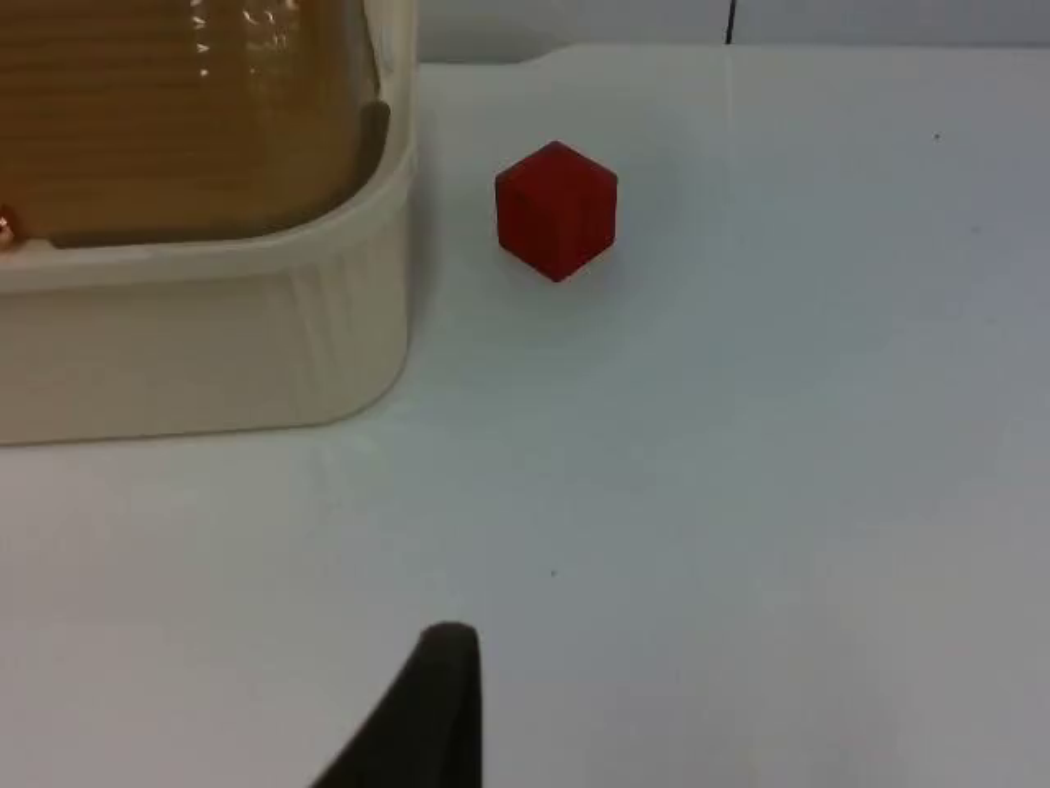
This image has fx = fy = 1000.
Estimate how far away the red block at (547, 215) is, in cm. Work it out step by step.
Physical size ≈ 7.5 cm
Endpoints: (504, 245), (613, 172)
Size in pixels = sqrt((613 - 504)^2 + (245 - 172)^2) = 131 px
Depth = focal length * physical size / size in pixels = 1000 * 7.5 / 131 = 57.3 cm
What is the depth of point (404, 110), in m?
0.45
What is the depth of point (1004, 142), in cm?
64.2
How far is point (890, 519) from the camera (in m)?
0.45
